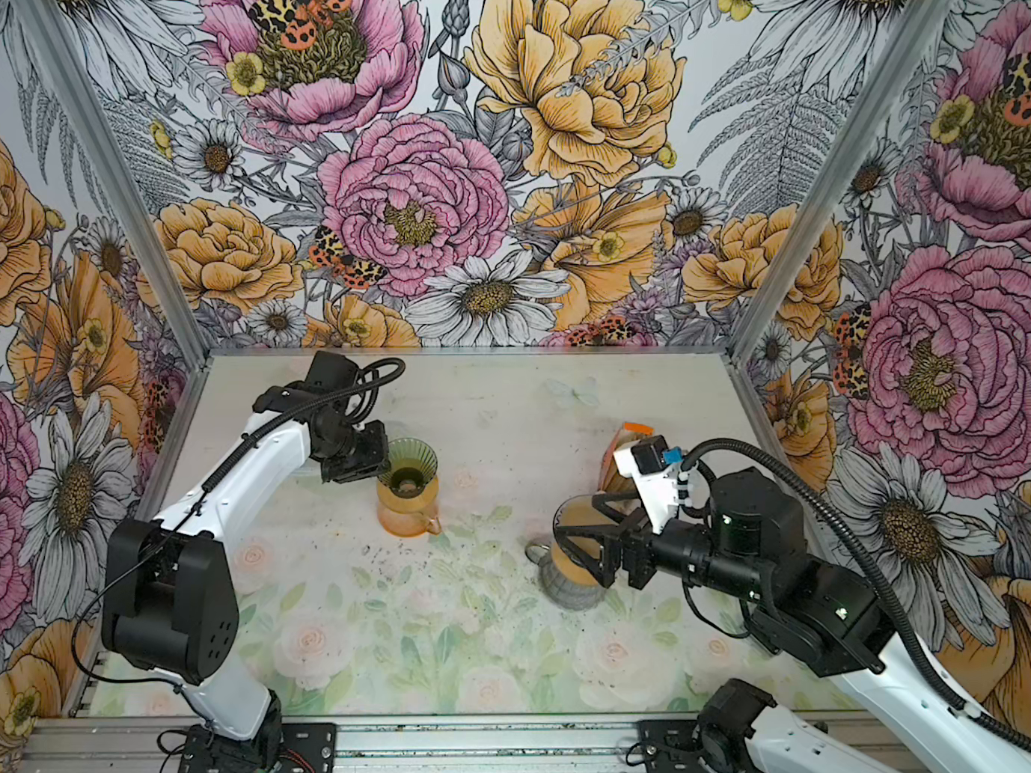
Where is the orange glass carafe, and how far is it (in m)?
(405, 524), 0.960 m
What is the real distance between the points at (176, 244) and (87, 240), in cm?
18.7
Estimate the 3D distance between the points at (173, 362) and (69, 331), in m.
0.33
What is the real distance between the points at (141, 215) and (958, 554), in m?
1.36
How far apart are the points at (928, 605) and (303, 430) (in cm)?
88.7
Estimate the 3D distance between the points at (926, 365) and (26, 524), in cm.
126.3
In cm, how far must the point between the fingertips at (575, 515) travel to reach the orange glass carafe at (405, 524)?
37.5
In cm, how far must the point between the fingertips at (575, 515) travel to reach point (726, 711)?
28.9
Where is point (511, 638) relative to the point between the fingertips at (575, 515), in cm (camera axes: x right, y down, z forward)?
-5.4, 22.1, 18.7
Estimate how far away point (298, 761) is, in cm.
73.9
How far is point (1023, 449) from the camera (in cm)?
67.0
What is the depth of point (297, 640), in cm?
85.3
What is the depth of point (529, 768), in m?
0.74
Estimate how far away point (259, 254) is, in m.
1.10
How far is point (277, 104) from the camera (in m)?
0.90
